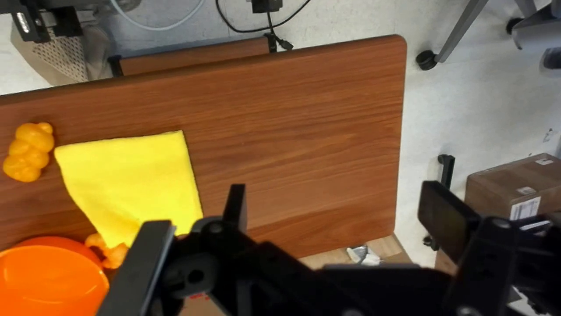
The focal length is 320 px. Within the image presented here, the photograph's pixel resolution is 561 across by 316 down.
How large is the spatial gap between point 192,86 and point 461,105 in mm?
1293

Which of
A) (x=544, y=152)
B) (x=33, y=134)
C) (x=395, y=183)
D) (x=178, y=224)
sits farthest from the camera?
(x=544, y=152)

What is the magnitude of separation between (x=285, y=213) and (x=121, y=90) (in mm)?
281

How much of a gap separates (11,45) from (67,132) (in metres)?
0.779

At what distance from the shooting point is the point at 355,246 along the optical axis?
55.4 cm

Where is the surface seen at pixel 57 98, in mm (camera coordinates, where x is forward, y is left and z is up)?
(364, 254, 69)

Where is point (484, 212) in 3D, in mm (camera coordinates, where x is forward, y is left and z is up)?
(1503, -942, -248)

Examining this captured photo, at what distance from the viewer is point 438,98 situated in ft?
4.293

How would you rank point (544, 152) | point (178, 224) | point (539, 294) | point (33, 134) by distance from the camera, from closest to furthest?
1. point (539, 294)
2. point (33, 134)
3. point (178, 224)
4. point (544, 152)

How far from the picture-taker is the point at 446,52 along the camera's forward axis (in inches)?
45.71

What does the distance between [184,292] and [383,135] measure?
0.418 meters

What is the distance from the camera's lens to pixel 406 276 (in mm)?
94

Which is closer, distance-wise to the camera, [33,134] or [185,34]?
[33,134]

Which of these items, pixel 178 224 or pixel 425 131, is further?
pixel 425 131

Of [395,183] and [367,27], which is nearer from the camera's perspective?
[395,183]

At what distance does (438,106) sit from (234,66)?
3.851 feet

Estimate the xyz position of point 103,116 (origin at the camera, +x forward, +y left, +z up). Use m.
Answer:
(0.384, 0.214, 0.051)

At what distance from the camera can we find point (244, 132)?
431mm

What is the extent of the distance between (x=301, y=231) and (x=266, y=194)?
9.4 cm

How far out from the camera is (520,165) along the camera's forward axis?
60.65 inches

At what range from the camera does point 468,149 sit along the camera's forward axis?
145.9 cm

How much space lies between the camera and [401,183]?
4.798ft

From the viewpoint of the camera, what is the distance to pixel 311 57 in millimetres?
404
